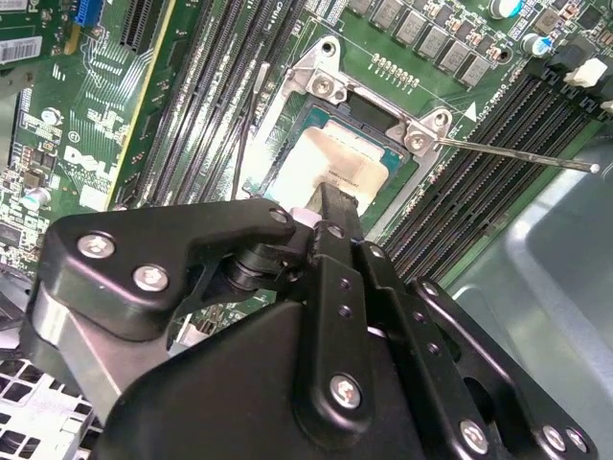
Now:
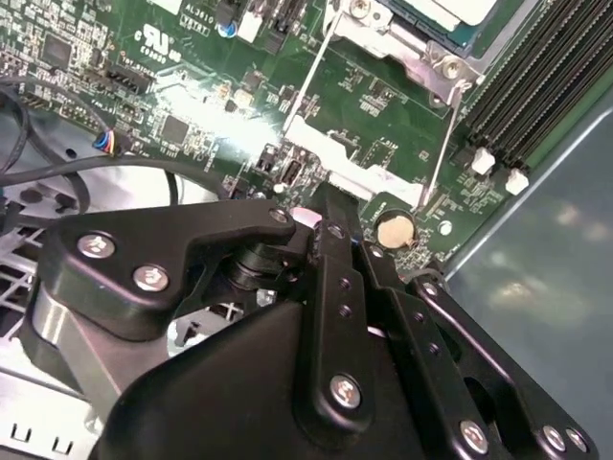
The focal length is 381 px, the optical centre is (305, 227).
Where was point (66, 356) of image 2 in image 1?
on the gripper
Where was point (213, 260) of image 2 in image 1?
on the gripper
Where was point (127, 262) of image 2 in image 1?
on the gripper
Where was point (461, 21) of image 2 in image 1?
hidden
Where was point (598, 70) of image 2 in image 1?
[455, 255]
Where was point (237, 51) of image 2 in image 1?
hidden
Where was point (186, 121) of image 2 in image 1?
hidden
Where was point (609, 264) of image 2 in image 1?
hidden
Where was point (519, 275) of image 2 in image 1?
hidden
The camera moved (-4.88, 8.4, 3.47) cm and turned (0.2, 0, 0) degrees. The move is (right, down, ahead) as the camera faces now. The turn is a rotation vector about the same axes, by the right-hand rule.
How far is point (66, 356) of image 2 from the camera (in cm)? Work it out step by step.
Match in image 1: it moves with the camera, so can't triangulate
Depth ≈ 7.2 cm
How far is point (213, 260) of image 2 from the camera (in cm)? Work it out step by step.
Match in image 1: it moves with the camera, so can't triangulate
Depth ≈ 9.9 cm
